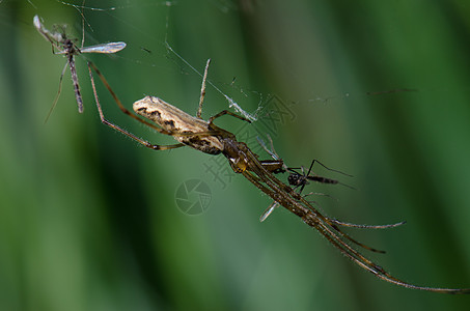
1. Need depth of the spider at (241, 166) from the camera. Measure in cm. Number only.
4.9
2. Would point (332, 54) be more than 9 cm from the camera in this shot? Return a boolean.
false
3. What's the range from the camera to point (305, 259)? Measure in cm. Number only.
6.0
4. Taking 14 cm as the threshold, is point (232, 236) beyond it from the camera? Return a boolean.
false
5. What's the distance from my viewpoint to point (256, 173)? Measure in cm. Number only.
5.0
